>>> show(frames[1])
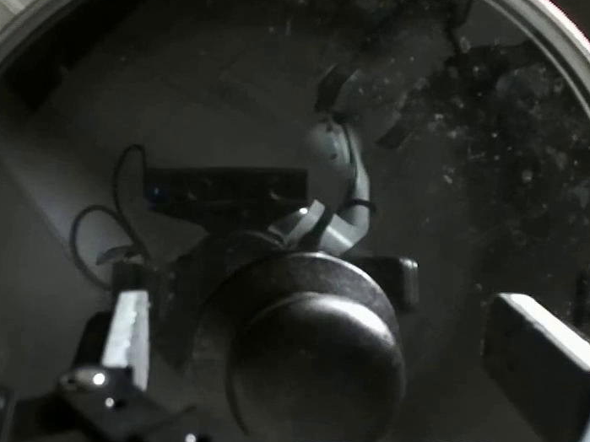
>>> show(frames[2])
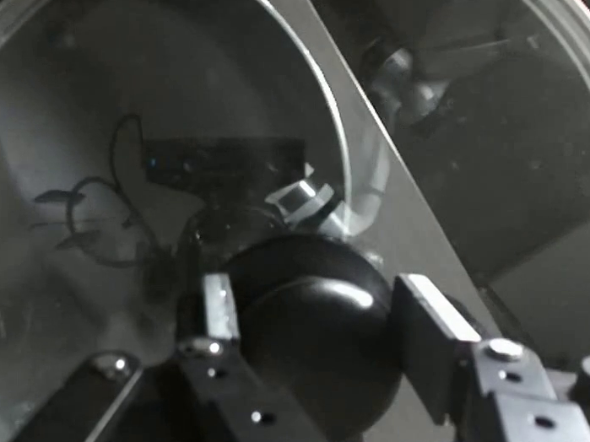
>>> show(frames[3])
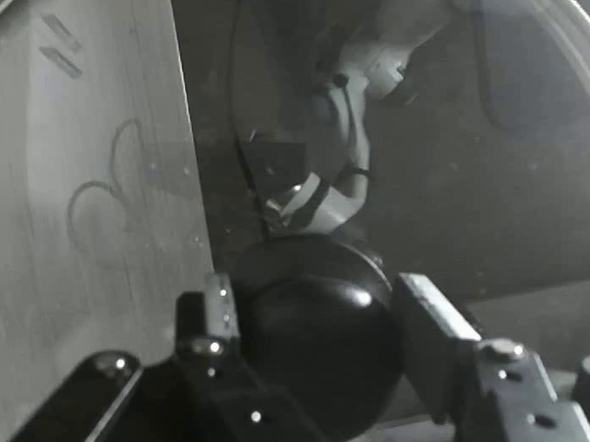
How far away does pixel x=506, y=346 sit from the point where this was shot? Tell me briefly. Close to 13.4 cm.
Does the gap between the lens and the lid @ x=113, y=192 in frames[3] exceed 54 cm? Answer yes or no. No.
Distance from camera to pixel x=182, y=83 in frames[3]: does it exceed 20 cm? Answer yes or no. Yes.
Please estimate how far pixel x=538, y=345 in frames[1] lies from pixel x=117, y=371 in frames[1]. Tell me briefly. Close to 9.2 cm.
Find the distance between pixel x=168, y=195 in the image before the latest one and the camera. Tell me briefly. Depth: 20.6 cm.
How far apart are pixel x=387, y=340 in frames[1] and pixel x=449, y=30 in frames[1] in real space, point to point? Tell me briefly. ~10.4 cm
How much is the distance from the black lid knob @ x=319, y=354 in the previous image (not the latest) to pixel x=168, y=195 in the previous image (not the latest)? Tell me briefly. Roughly 8.1 cm in a straight line.
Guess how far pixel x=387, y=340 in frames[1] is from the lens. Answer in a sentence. It's about 15.8 cm away.
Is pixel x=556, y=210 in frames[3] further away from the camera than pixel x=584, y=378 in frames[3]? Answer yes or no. Yes.
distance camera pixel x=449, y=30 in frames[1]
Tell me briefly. 20.6 cm.
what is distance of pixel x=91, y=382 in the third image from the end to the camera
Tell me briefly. About 10.8 cm.
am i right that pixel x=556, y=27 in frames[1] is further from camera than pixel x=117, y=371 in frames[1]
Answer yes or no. Yes.
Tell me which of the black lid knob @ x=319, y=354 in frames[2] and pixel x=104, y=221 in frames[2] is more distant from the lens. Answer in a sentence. It would be pixel x=104, y=221 in frames[2].
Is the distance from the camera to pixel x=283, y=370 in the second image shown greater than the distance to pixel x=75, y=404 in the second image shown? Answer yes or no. Yes.
